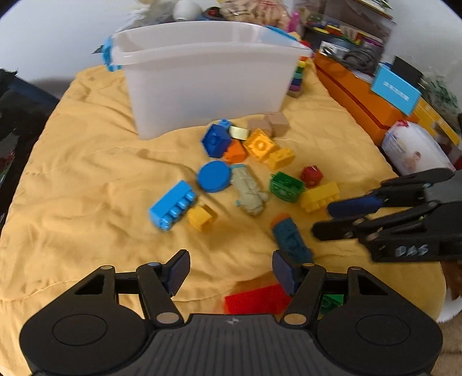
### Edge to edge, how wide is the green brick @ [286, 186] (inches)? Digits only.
1.5

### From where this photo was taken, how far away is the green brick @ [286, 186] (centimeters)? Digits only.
23.0

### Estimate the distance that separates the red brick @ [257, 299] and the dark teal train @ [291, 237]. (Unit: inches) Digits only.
2.7

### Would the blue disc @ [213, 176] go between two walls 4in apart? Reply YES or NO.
YES

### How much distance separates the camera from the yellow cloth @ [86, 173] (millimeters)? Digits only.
218

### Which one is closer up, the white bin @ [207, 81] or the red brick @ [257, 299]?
red brick

